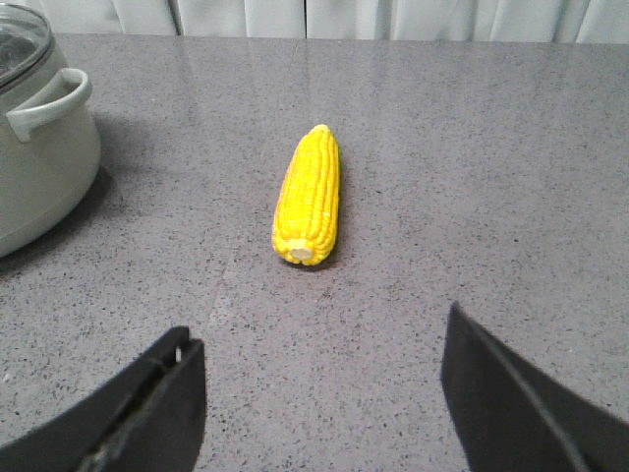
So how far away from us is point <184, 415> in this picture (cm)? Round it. approximately 10 cm
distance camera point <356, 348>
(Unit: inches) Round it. approximately 13 in
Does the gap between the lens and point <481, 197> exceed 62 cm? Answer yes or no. no
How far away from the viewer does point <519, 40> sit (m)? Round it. approximately 0.71 m
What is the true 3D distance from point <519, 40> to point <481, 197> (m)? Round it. approximately 0.38 m
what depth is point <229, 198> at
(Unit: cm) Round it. approximately 46 cm
